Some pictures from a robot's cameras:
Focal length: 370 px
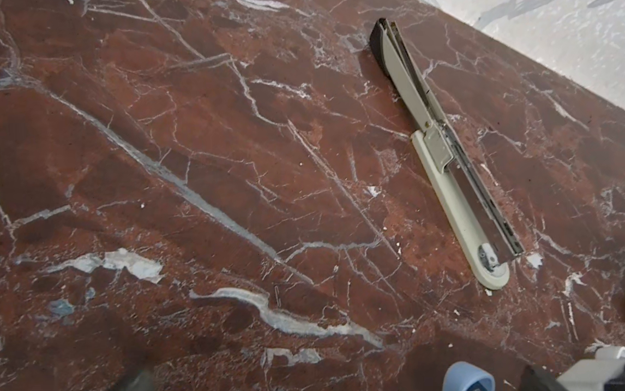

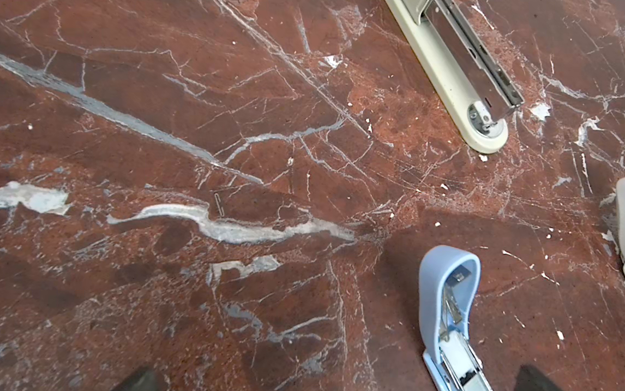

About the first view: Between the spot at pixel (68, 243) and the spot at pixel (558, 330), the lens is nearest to the spot at pixel (68, 243).
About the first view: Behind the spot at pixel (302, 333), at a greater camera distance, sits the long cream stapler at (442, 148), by 101mm.
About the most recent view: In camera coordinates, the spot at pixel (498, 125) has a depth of 254mm.
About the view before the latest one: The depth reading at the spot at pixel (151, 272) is 221mm.
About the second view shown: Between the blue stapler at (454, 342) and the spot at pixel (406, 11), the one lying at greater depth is the spot at pixel (406, 11).
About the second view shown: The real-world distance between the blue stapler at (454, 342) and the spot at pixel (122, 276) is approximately 166mm.
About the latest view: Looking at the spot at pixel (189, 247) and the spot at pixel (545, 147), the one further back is the spot at pixel (545, 147).
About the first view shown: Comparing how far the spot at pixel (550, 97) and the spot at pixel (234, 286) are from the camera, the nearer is the spot at pixel (234, 286).
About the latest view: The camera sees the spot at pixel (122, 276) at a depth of 181mm.
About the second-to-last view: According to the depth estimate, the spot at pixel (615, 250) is 395mm from the camera.
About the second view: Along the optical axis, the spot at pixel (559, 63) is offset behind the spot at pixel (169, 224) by 113mm.
